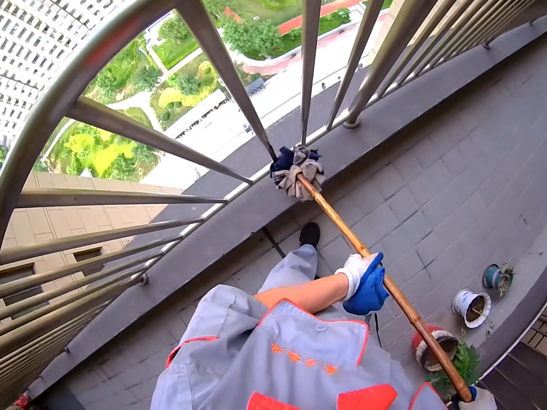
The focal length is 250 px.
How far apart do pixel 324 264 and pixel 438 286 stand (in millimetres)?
733

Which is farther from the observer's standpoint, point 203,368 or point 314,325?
point 314,325

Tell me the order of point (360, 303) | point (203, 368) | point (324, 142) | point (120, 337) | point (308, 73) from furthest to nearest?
point (120, 337)
point (324, 142)
point (360, 303)
point (308, 73)
point (203, 368)

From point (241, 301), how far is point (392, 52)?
596 millimetres

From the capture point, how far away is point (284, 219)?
1.30 metres

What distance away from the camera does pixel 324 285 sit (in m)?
0.46

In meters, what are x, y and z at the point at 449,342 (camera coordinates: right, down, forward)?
(0.980, 0.754, 0.985)

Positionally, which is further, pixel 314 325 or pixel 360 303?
pixel 360 303

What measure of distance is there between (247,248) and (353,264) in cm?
89.6

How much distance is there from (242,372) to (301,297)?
243mm

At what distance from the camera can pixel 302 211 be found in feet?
4.24

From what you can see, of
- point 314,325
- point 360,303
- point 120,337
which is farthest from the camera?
point 120,337

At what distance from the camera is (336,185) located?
1.33 metres

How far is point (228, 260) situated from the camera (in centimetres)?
133.8

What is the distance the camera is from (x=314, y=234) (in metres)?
1.28

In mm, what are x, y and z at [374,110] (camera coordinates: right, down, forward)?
(426, -413, 959)

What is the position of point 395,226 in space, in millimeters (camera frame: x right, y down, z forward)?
(655, 109, 1238)

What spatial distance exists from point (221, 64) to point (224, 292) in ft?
0.99

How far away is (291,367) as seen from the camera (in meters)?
0.22

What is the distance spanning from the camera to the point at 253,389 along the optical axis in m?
0.17

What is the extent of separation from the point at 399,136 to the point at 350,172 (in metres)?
0.35

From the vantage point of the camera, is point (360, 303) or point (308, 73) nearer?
point (308, 73)

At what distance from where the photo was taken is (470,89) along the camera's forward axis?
42.82 inches
